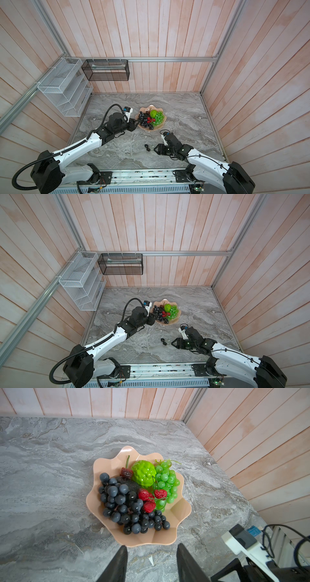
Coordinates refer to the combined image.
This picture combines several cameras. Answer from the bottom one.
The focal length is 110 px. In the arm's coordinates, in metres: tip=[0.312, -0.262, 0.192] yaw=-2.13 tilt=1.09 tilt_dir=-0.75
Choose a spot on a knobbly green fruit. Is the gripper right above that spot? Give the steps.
Knobbly green fruit: pixel (144, 473)
Going straight down, the gripper lands at: (123, 560)
Gap right in the picture ≈ 0.017 m
Gap up in the picture ≈ 0.167 m
Picture right, in the arm's axes = (cos(yaw), sin(yaw)) = (cos(-2.13), sin(-2.13)) = (-0.531, -0.848)
Picture up, in the arm's axes = (-sin(yaw), cos(yaw)) = (0.848, -0.531)
Move = gap right × picture right + gap up × picture up = 0.017 × (-0.531, -0.848) + 0.167 × (0.848, -0.531) = (0.133, -0.103) m
New position = tip + move = (0.312, -0.262) + (0.133, -0.103) = (0.445, -0.365) m
Length of the move = √(0.133² + (-0.103)²) = 0.168 m
Lined up (within 0.02 m)? 0.168 ≥ 0.02, so no
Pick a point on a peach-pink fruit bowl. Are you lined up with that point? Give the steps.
Peach-pink fruit bowl: pixel (177, 509)
Going straight down, the gripper lands at: (123, 560)
Gap right in the picture ≈ 0.123 m
Gap up in the picture ≈ 0.107 m
Picture right, in the arm's axes = (cos(yaw), sin(yaw)) = (cos(-2.13), sin(-2.13)) = (-0.531, -0.848)
Picture up, in the arm's axes = (-sin(yaw), cos(yaw)) = (0.848, -0.531)
Move = gap right × picture right + gap up × picture up = 0.123 × (-0.531, -0.848) + 0.107 × (0.848, -0.531) = (0.025, -0.161) m
New position = tip + move = (0.312, -0.262) + (0.025, -0.161) = (0.337, -0.423) m
Length of the move = √(0.025² + (-0.161)²) = 0.163 m
Lined up (within 0.02 m)? 0.163 ≥ 0.02, so no
